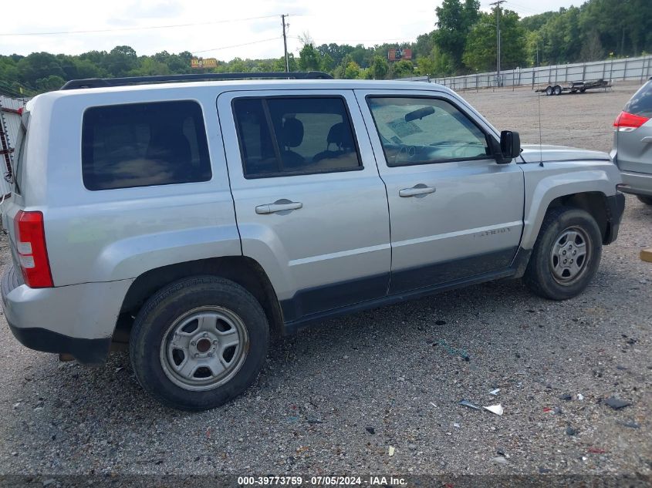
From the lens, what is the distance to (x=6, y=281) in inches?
133

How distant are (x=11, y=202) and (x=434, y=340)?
3096mm

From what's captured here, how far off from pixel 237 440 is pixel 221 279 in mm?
950

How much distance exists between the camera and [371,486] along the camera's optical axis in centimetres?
270

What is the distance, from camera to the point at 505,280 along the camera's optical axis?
17.8ft

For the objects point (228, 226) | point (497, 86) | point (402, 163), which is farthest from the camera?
point (497, 86)

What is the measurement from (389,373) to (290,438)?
939 millimetres

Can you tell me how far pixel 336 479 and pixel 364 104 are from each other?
2.47 meters

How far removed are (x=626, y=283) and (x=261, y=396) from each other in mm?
3690

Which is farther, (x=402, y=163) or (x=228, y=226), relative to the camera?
(x=402, y=163)

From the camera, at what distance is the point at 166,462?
295cm

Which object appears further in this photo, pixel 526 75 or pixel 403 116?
pixel 526 75

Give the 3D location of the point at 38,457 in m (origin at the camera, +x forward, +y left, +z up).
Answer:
(3.04, 1.60, -1.19)

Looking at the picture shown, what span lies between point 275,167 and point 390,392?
1.63 m

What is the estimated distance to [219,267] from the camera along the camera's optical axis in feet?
11.5

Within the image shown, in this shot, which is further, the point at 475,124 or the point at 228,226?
the point at 475,124

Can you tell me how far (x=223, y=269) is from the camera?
3.50m

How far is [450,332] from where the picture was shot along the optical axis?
4336mm

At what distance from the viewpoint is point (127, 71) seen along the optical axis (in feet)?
63.1

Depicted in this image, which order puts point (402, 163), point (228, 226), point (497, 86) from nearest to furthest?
point (228, 226), point (402, 163), point (497, 86)

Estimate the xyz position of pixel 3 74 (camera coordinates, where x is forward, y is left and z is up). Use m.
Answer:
(23.20, 13.71, 7.22)

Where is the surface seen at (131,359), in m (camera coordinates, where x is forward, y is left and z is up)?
(3.21, 1.14, -0.68)

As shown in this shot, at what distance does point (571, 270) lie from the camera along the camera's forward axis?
4.81m
